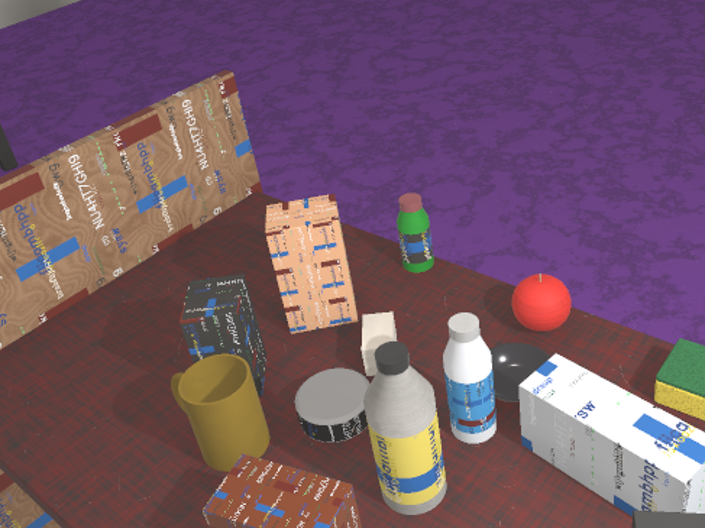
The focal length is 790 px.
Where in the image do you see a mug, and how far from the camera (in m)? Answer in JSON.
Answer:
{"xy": [228, 417], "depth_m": 0.814}

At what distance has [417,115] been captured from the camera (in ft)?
9.60

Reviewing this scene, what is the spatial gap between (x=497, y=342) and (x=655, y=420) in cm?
26.6

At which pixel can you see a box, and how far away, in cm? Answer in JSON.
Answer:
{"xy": [285, 524], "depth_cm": 70.0}

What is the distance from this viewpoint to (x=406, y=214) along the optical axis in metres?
1.04

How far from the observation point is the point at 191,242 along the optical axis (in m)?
1.25

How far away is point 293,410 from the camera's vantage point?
0.91 meters

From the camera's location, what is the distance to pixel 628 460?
69.4 centimetres

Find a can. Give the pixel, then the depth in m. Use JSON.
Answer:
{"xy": [332, 405], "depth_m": 0.860}

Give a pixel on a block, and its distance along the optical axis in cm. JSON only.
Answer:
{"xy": [375, 336], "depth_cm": 93.2}

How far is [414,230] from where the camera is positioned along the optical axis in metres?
1.05

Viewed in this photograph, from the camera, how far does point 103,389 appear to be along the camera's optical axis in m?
0.99

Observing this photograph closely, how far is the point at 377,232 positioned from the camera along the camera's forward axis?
2.32 metres

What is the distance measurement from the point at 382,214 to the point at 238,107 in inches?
45.90

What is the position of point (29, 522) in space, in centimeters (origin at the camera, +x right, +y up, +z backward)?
(-47.8, -38.2, -122.1)

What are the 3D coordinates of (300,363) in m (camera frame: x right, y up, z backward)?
(-0.063, -0.121, -0.976)
